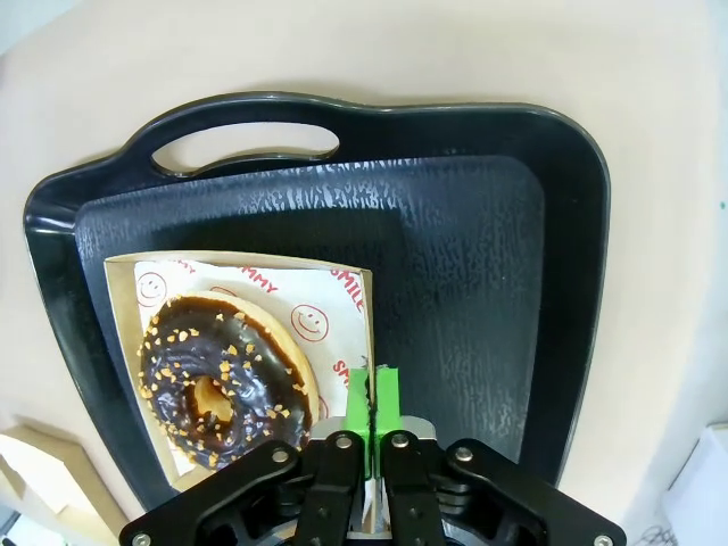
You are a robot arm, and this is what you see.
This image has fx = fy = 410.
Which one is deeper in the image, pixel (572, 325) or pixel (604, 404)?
Pixel (604, 404).

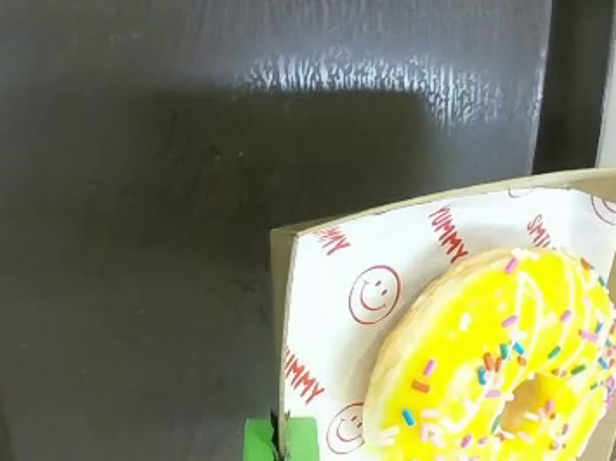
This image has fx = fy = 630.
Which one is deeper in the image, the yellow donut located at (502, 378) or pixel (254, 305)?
Pixel (254, 305).

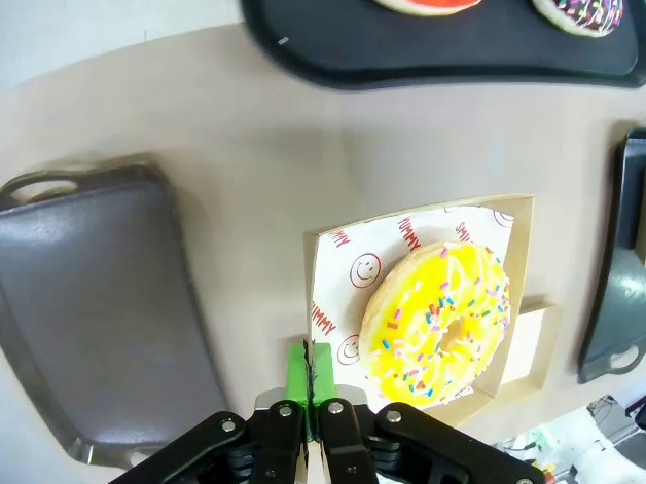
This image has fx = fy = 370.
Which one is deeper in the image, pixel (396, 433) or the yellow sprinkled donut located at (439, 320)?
The yellow sprinkled donut located at (439, 320).

